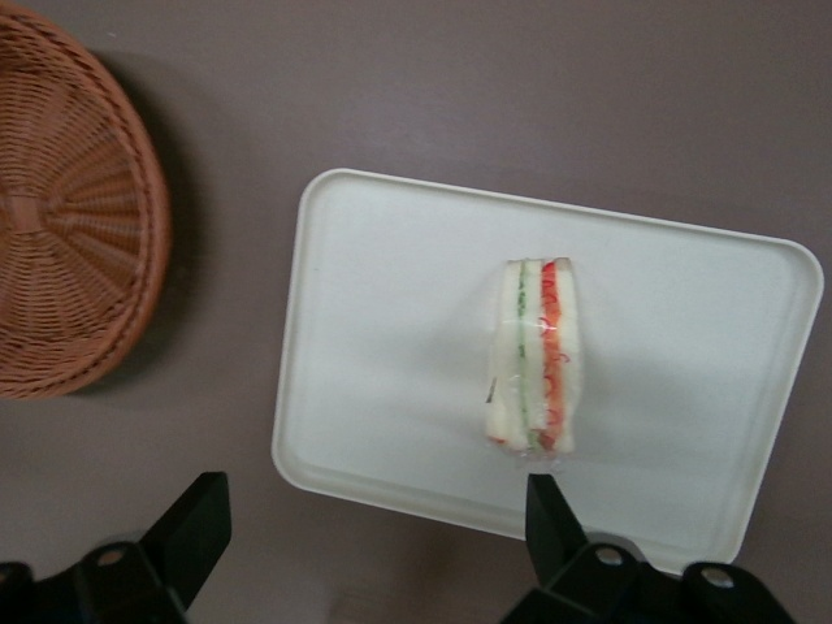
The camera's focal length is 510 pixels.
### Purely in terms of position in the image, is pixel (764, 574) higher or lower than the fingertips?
In the image, pixel (764, 574) appears lower than the fingertips.

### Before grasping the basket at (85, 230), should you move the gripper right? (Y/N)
N

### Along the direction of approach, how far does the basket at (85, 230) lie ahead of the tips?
The basket at (85, 230): 26.9 cm.

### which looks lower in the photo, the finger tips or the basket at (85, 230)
In the photo, the finger tips appear lower than the basket at (85, 230).

